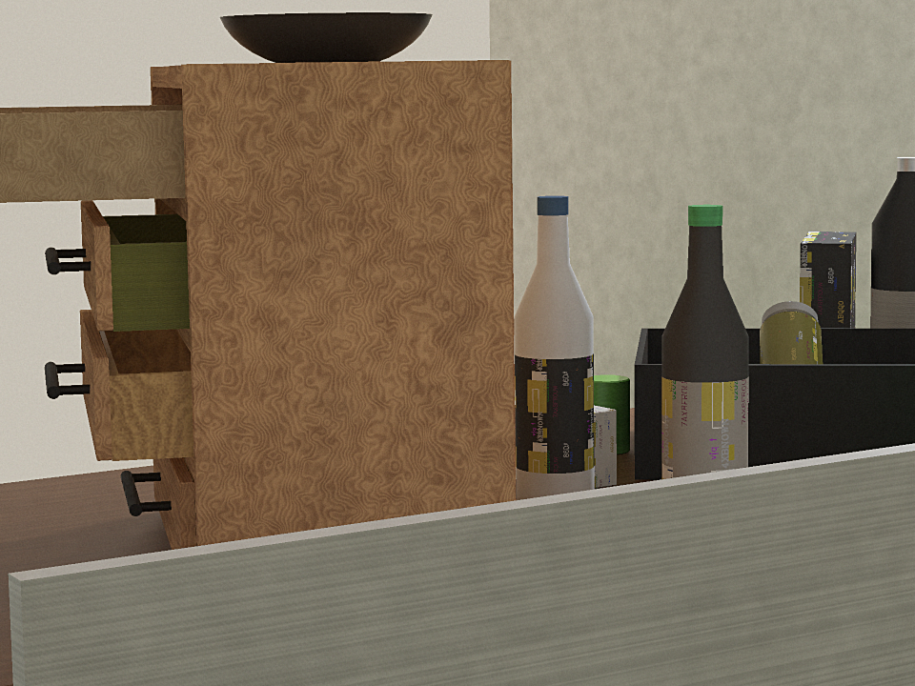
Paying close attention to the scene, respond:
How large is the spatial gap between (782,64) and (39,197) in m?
5.254

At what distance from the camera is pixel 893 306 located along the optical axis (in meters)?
2.405

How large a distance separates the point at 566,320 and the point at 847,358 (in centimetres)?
55.7

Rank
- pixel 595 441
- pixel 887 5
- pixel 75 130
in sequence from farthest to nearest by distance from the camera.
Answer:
pixel 887 5 > pixel 595 441 > pixel 75 130

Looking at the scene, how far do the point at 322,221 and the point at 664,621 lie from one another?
449 millimetres

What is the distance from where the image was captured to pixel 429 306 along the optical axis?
1.600m

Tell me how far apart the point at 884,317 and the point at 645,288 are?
472.6 centimetres

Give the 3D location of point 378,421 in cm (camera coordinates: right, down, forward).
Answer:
(-6.2, 6.2, 160.3)

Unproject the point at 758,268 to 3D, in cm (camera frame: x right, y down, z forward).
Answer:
(99.9, -24.9, 672.7)

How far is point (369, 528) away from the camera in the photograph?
47.00 inches

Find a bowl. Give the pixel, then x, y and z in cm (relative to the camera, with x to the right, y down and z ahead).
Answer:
(326, 35), at (-10.7, -25.1, 165.0)

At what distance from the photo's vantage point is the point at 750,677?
4.444 feet

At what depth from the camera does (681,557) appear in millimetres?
1313

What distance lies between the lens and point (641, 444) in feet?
6.840

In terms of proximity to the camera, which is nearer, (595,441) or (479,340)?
(479,340)

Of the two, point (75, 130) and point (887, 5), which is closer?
point (75, 130)

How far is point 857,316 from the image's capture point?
6.430m

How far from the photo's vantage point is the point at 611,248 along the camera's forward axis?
7.247 metres
